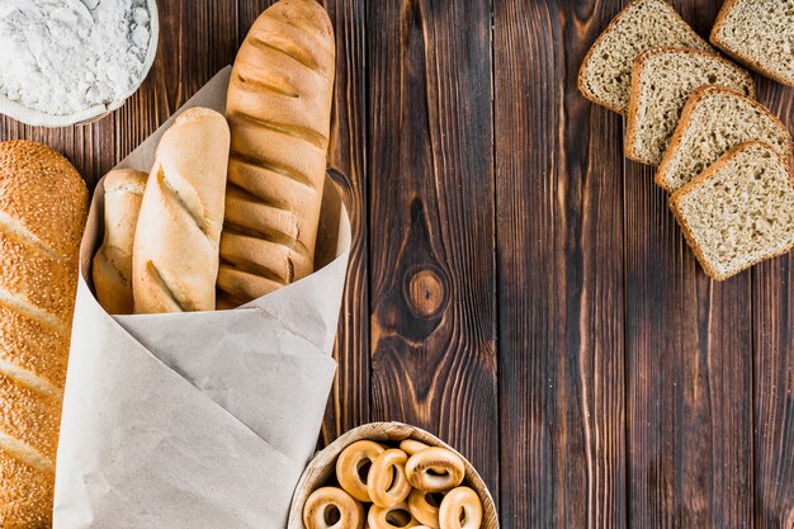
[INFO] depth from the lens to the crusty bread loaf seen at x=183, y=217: 38.8 inches
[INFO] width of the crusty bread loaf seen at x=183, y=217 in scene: 2.8 inches
